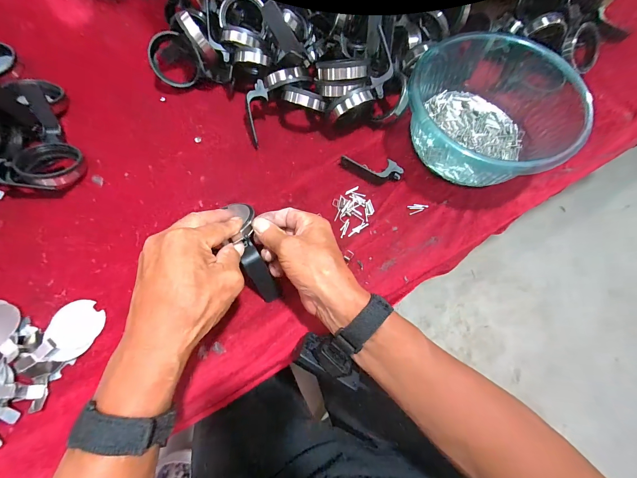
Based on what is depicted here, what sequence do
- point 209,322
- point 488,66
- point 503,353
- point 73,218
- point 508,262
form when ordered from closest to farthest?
point 209,322 → point 73,218 → point 488,66 → point 503,353 → point 508,262

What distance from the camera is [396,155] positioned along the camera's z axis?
16.28 inches

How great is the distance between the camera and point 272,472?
1.212 ft

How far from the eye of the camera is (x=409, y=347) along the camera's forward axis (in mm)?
254

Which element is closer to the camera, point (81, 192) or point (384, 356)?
point (384, 356)

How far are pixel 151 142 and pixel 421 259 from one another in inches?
17.27

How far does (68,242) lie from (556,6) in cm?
83.4

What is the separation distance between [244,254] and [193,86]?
13.11 inches

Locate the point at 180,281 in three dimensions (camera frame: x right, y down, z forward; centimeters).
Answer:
(-11.4, 3.5, 22.8)

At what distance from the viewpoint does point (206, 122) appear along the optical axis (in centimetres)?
43.9

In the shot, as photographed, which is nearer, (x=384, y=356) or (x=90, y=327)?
(x=384, y=356)

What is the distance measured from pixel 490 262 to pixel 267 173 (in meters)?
1.125

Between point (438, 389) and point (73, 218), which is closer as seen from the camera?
point (438, 389)

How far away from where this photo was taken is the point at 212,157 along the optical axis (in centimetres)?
41.9

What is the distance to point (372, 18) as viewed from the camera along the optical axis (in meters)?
0.394

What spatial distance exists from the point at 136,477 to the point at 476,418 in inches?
10.79

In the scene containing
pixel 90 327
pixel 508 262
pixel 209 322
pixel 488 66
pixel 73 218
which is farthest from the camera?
pixel 508 262

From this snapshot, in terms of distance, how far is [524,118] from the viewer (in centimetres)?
42.8

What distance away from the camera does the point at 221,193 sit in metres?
0.399

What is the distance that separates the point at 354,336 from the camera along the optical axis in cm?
25.3

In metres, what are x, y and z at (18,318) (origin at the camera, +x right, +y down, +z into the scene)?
(-0.367, 0.098, 0.338)

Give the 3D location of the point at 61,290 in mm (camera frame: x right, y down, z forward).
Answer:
(-330, 67, 355)

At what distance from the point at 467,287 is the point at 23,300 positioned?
1.285 meters
